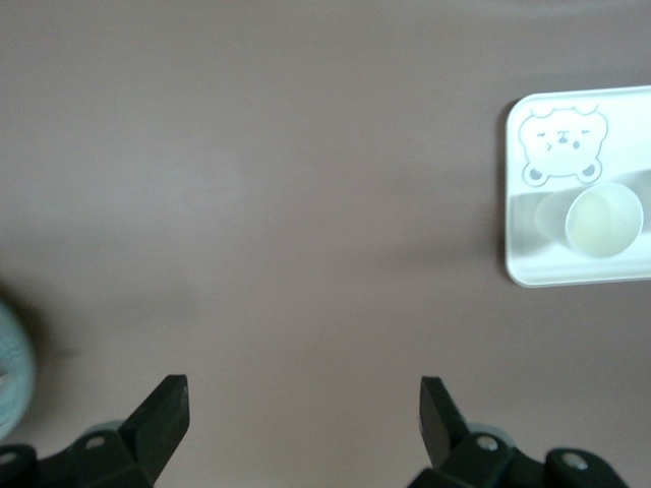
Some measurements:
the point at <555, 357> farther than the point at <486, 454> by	16 in
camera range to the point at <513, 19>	17 in
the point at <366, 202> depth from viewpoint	18 in
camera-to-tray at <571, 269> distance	19 in
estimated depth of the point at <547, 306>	19 in
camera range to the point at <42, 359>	20 in
